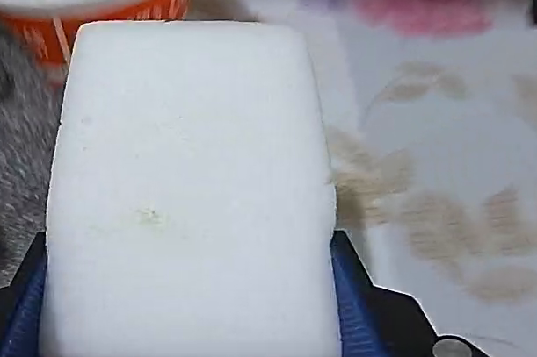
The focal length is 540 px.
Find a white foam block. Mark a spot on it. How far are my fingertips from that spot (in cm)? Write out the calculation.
Where the fingertips would meet: at (192, 258), depth ≈ 12.9 cm
White foam block: at (187, 204), depth ≈ 11.4 cm
Forward = object depth - fingertip depth = 11.4 - 12.9 = -1.5 cm
Right of the fingertips ≈ -0.1 cm
Down from the fingertips ≈ -1.6 cm
Straight-line distance = sqrt(forward^2 + right^2 + down^2) = sqrt((-1.5)^2 + (-0.1)^2 + (-1.6)^2) = 2.2 cm
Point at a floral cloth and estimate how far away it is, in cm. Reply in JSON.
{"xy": [489, 126], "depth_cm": 23.5}
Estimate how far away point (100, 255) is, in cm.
10.7
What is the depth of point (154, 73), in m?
0.14
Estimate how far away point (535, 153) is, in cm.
21.5
